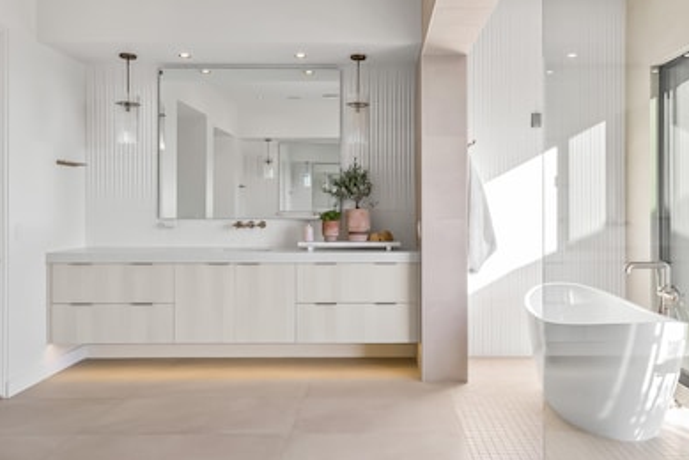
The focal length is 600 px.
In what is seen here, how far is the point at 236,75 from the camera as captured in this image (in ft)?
16.0

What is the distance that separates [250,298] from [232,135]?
4.48 feet

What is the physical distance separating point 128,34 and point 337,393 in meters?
2.80

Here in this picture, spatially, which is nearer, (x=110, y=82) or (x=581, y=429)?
(x=581, y=429)

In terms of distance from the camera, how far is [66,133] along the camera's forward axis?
15.3 ft

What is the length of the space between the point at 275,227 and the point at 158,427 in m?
1.94

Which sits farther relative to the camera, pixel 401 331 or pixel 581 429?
pixel 401 331

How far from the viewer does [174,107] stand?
495 cm

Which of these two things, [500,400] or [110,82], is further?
[110,82]

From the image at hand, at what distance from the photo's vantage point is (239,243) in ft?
16.2

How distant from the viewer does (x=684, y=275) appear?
719 millimetres

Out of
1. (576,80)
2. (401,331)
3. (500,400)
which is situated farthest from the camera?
(401,331)

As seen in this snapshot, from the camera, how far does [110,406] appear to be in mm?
3793

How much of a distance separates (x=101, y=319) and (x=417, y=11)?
3113 millimetres

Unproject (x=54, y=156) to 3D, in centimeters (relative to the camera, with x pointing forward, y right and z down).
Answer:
(451, -202, -52)

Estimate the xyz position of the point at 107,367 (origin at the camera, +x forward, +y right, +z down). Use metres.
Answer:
(4.75, -1.75, 1.03)

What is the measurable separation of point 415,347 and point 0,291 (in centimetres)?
282

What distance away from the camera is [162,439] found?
10.5 ft

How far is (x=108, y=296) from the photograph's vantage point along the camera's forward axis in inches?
177

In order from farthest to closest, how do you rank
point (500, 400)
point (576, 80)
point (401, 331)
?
point (401, 331)
point (500, 400)
point (576, 80)

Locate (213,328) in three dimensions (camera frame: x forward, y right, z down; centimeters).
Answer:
(445, -92, 71)

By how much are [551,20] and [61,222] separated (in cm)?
430

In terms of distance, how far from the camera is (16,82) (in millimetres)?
4068
